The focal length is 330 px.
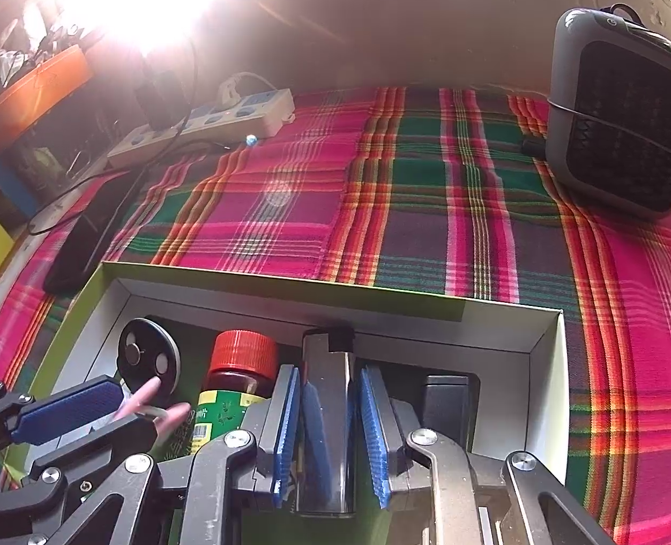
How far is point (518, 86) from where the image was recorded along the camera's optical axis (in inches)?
11.25

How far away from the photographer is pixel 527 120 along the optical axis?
0.838ft

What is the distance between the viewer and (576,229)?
0.531 feet

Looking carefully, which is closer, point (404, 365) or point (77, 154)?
point (404, 365)

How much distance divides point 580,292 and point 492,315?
0.08 m

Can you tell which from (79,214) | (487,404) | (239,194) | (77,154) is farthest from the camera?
(77,154)

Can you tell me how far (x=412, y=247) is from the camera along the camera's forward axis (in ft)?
0.58

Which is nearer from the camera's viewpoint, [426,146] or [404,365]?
[404,365]

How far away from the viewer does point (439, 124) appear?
0.866ft

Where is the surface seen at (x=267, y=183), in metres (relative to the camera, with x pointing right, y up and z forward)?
(-0.052, 0.069, 0.243)

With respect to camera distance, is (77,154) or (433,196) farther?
(77,154)

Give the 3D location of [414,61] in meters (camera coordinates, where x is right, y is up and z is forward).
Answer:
(0.089, 0.236, 0.307)

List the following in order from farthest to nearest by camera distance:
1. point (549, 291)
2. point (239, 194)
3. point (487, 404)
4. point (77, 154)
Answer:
1. point (77, 154)
2. point (239, 194)
3. point (549, 291)
4. point (487, 404)

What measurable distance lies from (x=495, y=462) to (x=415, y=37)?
1.231 feet

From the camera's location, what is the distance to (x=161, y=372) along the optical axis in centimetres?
13.3

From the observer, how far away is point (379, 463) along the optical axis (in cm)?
7.1

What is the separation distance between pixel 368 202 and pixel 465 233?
6.5cm

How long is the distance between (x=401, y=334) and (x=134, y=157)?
15.16 inches

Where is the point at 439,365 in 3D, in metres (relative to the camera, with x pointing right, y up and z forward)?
(0.043, -0.038, 0.129)

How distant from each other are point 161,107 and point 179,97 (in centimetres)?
2.6

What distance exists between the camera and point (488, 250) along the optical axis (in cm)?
16.7

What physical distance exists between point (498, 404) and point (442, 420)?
38 mm

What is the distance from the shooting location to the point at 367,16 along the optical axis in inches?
10.92
